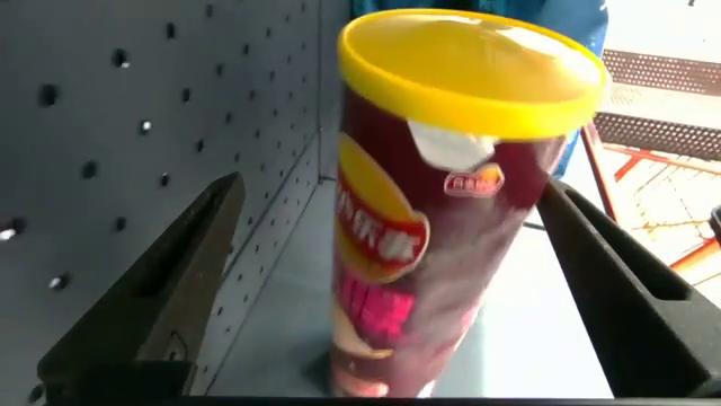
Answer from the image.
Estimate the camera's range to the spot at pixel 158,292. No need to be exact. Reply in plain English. 80 mm, roughly.
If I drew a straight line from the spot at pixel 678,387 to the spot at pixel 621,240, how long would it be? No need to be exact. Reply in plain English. I'd say 35 mm.
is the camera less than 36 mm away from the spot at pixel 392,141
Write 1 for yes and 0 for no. 0
